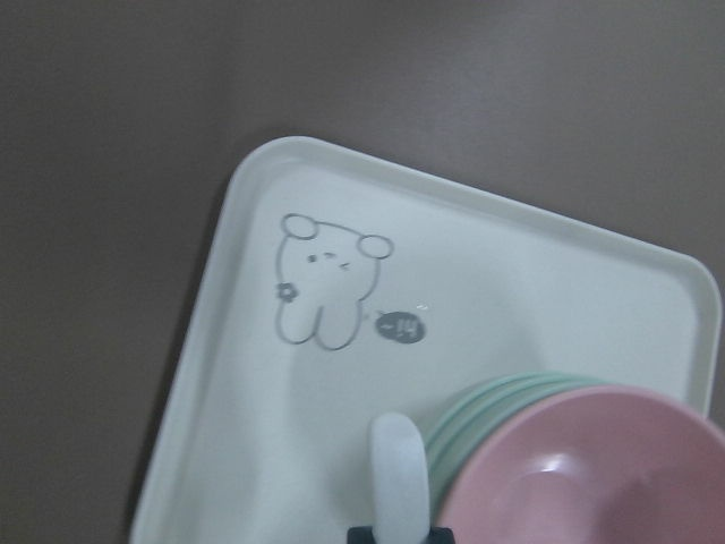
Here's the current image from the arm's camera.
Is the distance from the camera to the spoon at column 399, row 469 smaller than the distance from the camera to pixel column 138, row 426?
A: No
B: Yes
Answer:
B
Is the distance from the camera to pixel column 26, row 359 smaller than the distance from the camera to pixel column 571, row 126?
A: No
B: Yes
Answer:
B
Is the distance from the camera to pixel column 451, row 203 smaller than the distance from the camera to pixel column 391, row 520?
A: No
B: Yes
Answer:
A
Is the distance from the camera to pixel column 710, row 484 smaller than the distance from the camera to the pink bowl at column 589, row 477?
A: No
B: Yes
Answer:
B
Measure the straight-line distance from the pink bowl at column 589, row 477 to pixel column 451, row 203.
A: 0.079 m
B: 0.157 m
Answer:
B
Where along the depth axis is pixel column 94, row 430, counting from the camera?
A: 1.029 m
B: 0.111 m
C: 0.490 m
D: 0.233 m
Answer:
D
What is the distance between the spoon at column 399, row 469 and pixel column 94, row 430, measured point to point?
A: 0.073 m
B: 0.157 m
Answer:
B
